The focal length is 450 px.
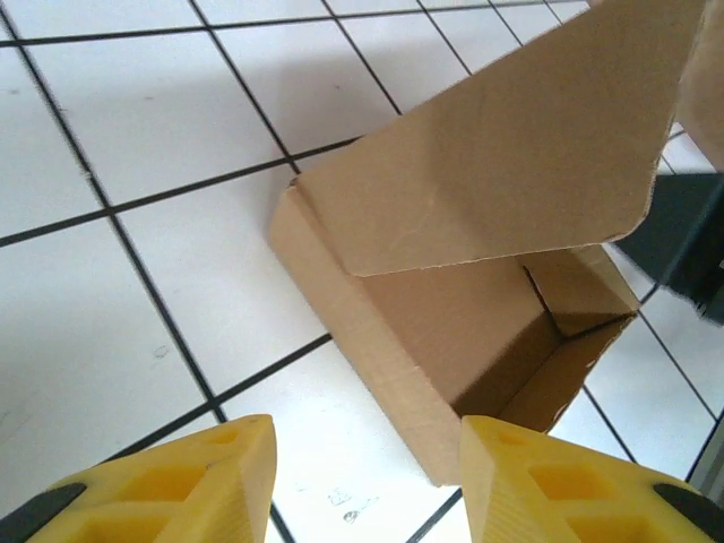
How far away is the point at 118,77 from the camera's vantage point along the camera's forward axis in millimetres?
233

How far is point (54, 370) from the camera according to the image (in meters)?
0.172

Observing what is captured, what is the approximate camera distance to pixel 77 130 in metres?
0.213

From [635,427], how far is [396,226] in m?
0.249

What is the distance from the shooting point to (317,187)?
17.4cm

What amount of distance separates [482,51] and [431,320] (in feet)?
0.901

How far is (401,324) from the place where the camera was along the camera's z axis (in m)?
0.242

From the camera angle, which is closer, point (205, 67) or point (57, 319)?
point (57, 319)

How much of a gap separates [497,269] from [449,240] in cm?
16.1

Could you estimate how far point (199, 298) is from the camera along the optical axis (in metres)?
0.206

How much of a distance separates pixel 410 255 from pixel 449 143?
0.143 feet

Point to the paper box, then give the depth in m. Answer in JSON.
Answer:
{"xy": [441, 339], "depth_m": 0.250}

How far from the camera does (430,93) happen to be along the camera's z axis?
33.9 centimetres

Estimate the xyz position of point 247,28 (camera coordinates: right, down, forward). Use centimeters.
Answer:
(-7.3, -15.8, 28.6)

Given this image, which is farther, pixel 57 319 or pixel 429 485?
pixel 429 485

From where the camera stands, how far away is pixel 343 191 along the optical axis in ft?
0.533

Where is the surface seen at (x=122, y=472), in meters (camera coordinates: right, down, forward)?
(-0.036, 0.030, 0.068)

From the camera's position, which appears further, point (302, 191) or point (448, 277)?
point (448, 277)
